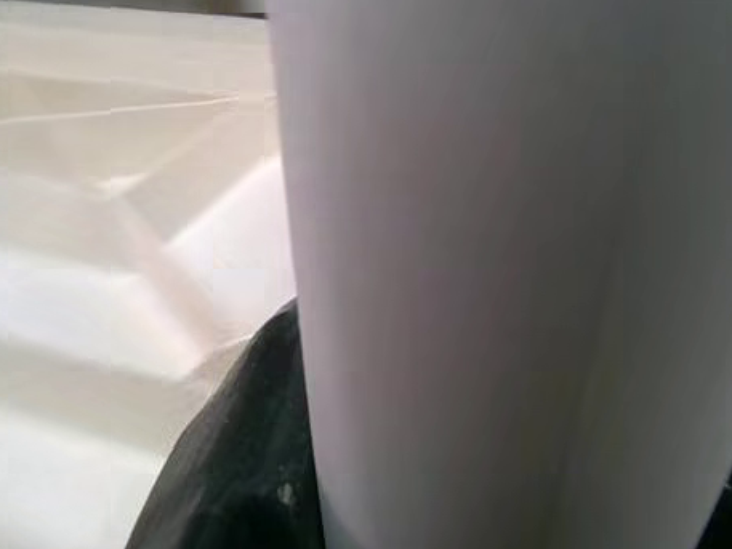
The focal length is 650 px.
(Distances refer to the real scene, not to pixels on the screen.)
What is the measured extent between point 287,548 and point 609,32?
51 mm

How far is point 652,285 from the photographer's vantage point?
47mm

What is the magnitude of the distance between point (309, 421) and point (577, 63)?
4.1 centimetres

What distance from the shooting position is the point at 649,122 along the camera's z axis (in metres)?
0.041

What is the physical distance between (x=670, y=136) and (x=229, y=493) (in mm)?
46

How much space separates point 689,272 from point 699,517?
2.4 centimetres

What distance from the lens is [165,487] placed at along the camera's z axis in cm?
6.3

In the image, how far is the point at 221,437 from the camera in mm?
63

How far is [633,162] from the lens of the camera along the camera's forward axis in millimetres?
42

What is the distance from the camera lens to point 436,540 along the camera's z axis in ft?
0.186

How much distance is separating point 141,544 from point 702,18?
6.2 centimetres

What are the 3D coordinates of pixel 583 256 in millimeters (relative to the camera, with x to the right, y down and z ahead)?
(16, -1, 47)

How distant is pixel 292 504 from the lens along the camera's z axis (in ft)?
0.195

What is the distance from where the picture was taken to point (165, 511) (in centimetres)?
6.1

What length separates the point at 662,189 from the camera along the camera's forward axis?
43mm

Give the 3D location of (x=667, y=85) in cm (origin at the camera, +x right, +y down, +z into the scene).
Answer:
(1.9, -1.2, 4.0)

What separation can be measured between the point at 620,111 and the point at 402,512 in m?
0.037

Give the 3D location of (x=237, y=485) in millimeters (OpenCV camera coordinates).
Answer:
(-11, 19, 59)
